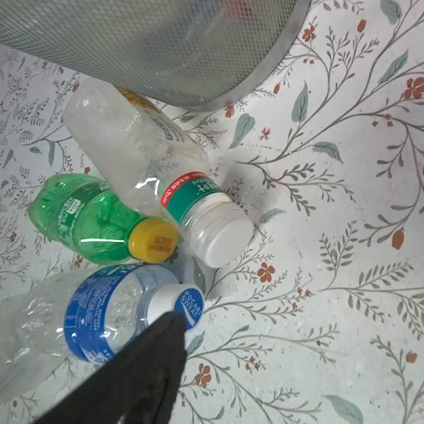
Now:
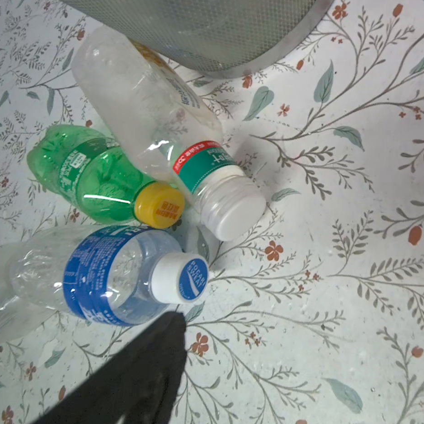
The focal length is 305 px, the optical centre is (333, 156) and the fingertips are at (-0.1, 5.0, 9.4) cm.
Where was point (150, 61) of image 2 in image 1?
[135, 104]
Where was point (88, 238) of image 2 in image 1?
[87, 280]
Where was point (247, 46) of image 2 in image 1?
[224, 77]
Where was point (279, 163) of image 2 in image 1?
[265, 185]
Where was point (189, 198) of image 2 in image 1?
[178, 229]
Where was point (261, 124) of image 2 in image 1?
[245, 150]
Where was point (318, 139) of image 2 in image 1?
[299, 157]
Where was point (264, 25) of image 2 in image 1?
[237, 56]
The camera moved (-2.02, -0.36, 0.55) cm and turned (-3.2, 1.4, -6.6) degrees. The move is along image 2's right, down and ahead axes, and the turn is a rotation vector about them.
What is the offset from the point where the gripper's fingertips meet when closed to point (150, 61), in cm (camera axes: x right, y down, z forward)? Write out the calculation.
Match in image 1: (135, 104)
Lens distortion: small
With the camera's turn undone = (135, 104) rotated by (3.2, -1.4, 6.6) degrees = (130, 62)
Shift in x = 130 − 150 = -20 px
Pixels from centre = 130 − 333 = -203 px
Depth = (focal length × move right − pixels from centre × move ahead) / shift = (305 × (-2.02) − (-203) × 0.55) / (-20) = (-616.1 − (-111.65)) / (-20) = -504.45 / (-20) = 25.2 cm
Right of the camera ≈ -15.2 cm
Down from the camera ≈ -7.4 cm
Offset = (right, down, depth) − fingertips = (-15.2, -7.4, 25.2) − (-0.1, 5.0, 9.4) = (-15.1, -12.4, 15.8) cm
If I closed now, would that point be between the fingertips? no
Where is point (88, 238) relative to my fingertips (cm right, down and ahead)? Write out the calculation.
Match in image 1: (87, 280)
Lens distortion: small
With the camera's turn undone = (87, 280) rotated by (3.2, -1.4, 6.6) degrees = (67, 234)
Shift in x = 67 − 88 = -21 px
Pixels from centre = 67 − 333 = -266 px
Depth = (focal length × move right − pixels from centre × move ahead) / shift = (305 × (-2.02) − (-266) × 0.55) / (-21) = (-616.1 − (-146.3)) / (-21) = -469.8 / (-21) = 22.4 cm
Right of the camera ≈ -18.0 cm
Down from the camera ≈ 5.7 cm
Offset = (right, down, depth) − fingertips = (-18.0, 5.7, 22.4) − (-0.1, 5.0, 9.4) = (-17.9, 0.7, 13.0) cm
If I closed now, would that point be between the fingertips? no
